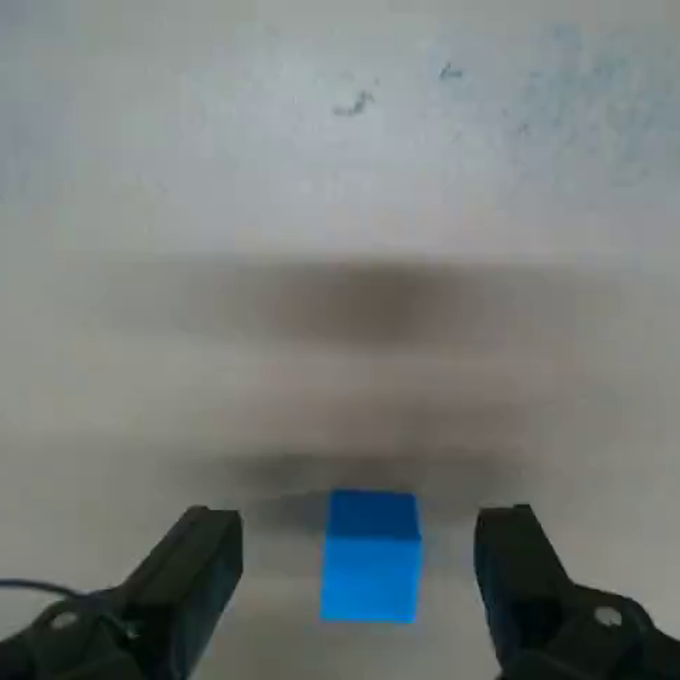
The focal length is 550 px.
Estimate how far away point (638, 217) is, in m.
0.21
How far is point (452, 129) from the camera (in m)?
0.20
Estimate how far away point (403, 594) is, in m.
0.20
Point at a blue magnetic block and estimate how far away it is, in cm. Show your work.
Location: (370, 553)
Edges: (368, 622), (376, 492)
Apparent size = √((376 − 368)² + (622 − 492)²) = 130 px
True size ≈ 4.8 cm
Distance = focal length × true size ÷ apparent size = 550 × 4.8 ÷ 130 = 20.3 cm
